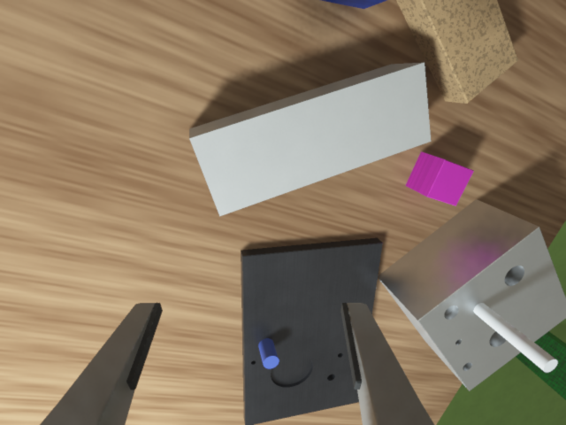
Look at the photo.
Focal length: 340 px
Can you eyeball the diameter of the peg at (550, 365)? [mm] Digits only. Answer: 10
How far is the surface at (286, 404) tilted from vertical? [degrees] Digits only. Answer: 90
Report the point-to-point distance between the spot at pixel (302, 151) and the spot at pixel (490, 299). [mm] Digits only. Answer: 182
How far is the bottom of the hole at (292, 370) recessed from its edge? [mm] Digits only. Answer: 3
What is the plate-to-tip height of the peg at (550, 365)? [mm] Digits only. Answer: 56
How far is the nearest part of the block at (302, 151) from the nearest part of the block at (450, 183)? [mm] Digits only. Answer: 25
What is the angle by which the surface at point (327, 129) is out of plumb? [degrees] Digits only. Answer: 90
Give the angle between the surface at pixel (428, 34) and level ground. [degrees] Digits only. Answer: 90
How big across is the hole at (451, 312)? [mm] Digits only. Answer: 12
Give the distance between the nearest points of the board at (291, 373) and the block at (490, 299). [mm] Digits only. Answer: 5
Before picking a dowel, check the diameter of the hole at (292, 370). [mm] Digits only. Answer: 38
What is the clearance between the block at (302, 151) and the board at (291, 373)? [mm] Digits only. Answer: 46
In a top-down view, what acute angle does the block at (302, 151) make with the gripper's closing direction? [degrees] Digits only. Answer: 16
